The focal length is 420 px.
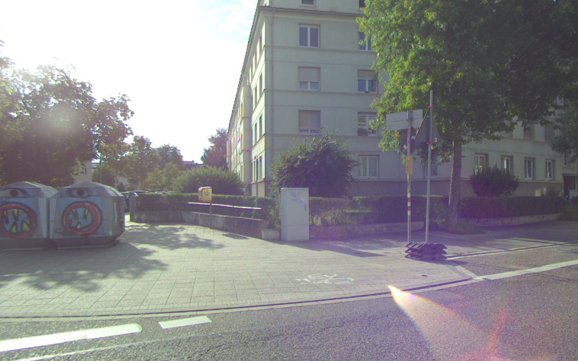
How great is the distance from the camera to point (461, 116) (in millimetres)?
14977

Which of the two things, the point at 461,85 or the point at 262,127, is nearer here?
the point at 461,85

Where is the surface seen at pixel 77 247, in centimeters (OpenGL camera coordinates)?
(-490, -150, -955)

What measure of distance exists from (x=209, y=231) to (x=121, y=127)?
36.7 feet

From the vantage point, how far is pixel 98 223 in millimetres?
10282

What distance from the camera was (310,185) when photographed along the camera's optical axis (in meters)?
17.1

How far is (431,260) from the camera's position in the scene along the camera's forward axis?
26.5 feet

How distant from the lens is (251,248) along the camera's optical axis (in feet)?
30.3

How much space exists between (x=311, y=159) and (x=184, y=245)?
8771 millimetres

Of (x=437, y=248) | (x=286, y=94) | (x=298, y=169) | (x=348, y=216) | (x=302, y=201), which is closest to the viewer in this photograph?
(x=437, y=248)

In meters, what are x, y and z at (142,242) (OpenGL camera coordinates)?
(-3.61, -1.47, -10.19)

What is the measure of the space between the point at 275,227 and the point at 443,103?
6.04 m

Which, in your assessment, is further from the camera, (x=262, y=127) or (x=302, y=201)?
(x=262, y=127)

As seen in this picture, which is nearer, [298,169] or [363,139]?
[298,169]

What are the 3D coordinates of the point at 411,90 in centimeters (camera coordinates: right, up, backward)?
(352, 249, -1203)

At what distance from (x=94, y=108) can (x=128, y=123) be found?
9.03 feet

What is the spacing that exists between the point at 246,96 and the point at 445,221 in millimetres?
28108

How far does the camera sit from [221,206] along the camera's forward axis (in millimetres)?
14621

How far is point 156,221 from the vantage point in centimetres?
1589

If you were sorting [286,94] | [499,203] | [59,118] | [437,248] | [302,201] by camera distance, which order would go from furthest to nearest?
[286,94]
[59,118]
[499,203]
[302,201]
[437,248]

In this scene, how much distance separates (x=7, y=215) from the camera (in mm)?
9954

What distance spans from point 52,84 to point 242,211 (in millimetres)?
12265

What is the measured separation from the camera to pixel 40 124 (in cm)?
1798
